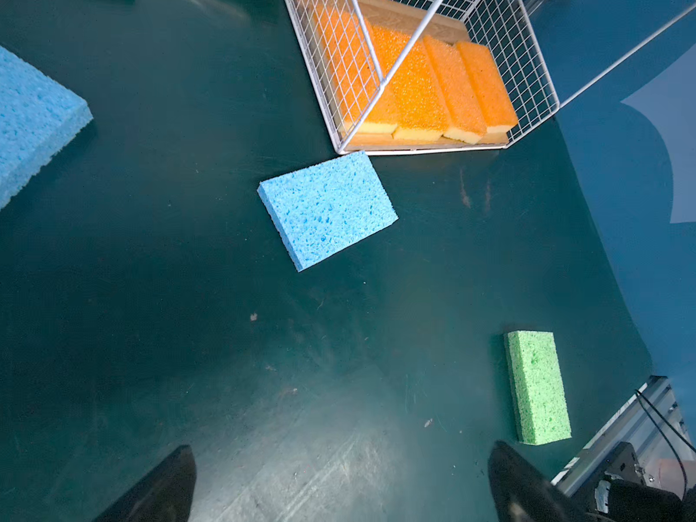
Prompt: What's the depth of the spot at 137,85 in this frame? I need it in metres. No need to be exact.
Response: about 0.23 m

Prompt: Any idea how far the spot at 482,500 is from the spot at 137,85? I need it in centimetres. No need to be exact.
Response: about 45 cm

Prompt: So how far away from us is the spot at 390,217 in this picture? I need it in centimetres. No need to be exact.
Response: about 29 cm

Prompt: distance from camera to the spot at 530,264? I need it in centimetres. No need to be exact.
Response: about 41 cm

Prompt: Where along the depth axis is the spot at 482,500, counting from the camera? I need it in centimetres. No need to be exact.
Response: about 27 cm

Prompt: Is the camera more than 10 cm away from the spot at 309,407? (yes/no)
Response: yes

